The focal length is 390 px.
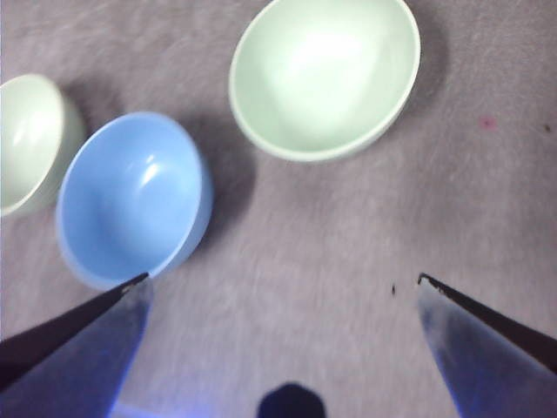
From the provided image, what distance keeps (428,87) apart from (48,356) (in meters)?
0.30

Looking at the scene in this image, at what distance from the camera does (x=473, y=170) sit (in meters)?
0.28

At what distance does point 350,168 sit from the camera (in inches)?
12.09

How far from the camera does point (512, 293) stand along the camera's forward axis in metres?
0.25

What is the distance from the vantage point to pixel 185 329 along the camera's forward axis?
0.33m

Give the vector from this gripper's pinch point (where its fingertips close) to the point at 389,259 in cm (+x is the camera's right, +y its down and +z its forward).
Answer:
(7.5, 1.1, 14.8)

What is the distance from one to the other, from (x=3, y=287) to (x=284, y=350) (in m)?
0.31

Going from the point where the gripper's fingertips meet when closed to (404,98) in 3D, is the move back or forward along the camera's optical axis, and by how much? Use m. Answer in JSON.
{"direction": "forward", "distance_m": 0.110}

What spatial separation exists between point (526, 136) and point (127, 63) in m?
0.37

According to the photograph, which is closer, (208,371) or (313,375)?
(208,371)

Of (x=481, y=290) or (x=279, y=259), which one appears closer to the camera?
(x=481, y=290)

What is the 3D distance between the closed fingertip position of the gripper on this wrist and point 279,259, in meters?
0.18

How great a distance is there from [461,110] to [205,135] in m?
0.21

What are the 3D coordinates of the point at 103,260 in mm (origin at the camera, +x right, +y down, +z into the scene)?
(-149, 44, 323)

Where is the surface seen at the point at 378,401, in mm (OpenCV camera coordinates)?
(16, 33, 67)

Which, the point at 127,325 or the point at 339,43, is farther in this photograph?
the point at 339,43

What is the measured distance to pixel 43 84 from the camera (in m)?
0.37

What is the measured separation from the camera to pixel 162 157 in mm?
356

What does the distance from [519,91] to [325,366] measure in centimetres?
26.1

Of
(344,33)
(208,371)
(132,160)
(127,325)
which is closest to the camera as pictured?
(208,371)

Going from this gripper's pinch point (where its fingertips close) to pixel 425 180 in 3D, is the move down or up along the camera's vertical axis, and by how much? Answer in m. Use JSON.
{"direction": "up", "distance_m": 0.045}

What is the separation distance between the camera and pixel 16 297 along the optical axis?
0.40 meters

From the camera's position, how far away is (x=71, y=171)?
33.0 centimetres

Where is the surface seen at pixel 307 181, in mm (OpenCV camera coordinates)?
(18, -21, 317)

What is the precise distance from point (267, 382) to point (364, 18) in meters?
0.28

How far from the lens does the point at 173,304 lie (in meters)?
0.34

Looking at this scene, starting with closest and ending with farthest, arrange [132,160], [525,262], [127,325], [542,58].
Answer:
[127,325]
[525,262]
[542,58]
[132,160]
